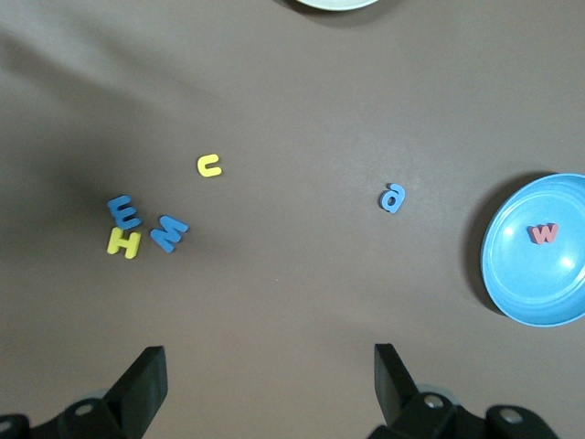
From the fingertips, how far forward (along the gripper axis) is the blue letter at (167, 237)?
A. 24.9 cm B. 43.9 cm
A

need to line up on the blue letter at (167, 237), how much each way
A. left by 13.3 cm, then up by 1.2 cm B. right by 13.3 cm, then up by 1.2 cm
A

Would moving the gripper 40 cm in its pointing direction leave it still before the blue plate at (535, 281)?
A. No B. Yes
A

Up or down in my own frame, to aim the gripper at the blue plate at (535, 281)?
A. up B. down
B

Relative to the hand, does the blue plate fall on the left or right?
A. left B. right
B

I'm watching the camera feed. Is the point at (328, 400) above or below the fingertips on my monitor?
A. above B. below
B

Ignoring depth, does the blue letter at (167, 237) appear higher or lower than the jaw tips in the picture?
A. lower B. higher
B

